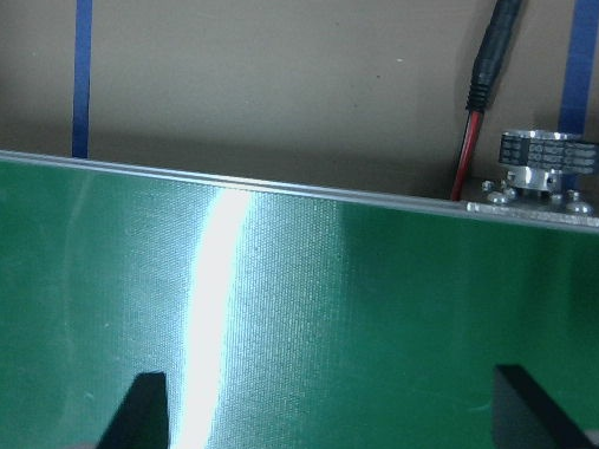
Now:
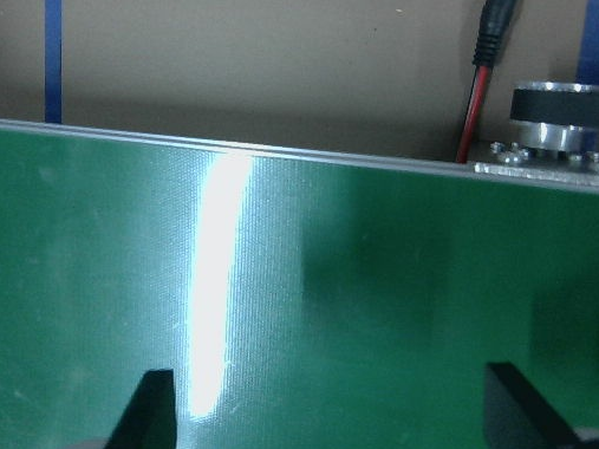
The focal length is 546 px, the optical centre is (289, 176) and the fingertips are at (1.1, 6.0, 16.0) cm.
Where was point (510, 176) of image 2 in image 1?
[498, 215]
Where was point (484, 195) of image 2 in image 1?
[474, 231]
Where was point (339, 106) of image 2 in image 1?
[340, 144]
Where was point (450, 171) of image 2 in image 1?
[444, 209]
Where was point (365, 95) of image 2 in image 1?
[366, 134]
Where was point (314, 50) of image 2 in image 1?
[321, 93]
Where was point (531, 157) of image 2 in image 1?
[517, 196]
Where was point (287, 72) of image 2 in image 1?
[294, 113]
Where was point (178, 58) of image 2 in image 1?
[195, 98]
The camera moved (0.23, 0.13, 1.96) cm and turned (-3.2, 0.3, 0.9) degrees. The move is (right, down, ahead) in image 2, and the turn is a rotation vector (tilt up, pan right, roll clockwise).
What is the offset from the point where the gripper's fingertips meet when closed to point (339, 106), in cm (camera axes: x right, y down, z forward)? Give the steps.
In image 1: (340, 144)
Lens distortion: small
Corrected for the turn = (340, 144) rotated by (3.2, -0.3, -0.9) degrees = (337, 113)
Disparity in y = 113 - 106 = 7 px, too small to triangulate
Depth by eye ~ 23.2 cm
Right of the camera = (x - centre x) * depth / focal length = (339 - 289) * 23.2 / 546 = 2.1 cm
Down from the camera = (y - centre y) * depth / focal length = (106 - 176) * 23.2 / 546 = -3.0 cm
Offset = (right, down, depth) - fingertips = (2.1, -3.0, 23.2) - (1.1, 6.0, 16.0) = (1.0, -9.0, 7.2) cm
Would closing now pinch that exact spot? no
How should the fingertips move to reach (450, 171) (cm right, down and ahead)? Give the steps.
In image 1: (444, 209)
Lens distortion: small
Corrected for the turn = (444, 209) rotated by (3.2, -0.3, -0.9) degrees = (441, 176)
Disparity in x = 441 - 450 = -9 px, too small to triangulate
Depth by eye ~ 15.9 cm
Right of the camera = (x - centre x) * depth / focal length = (450 - 289) * 15.9 / 546 = 4.7 cm
Down from the camera = (y - centre y) * depth / focal length = (171 - 176) * 15.9 / 546 = -0.1 cm
Offset = (right, down, depth) - fingertips = (4.7, -0.1, 15.9) - (1.1, 6.0, 16.0) = (3.6, -6.1, -0.1) cm
Would closing now pinch that exact spot? no
